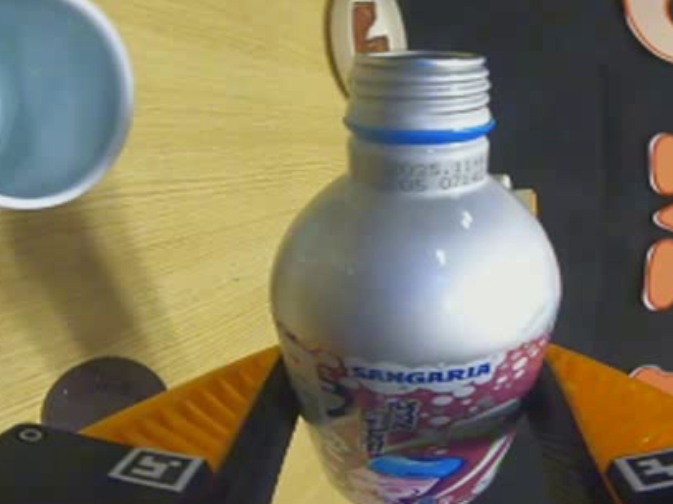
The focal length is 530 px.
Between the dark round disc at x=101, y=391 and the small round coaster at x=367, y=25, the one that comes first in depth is the dark round disc.
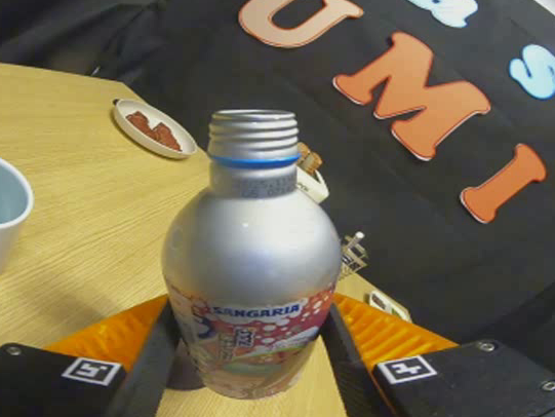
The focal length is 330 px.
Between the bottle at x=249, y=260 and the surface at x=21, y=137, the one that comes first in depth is the bottle at x=249, y=260.
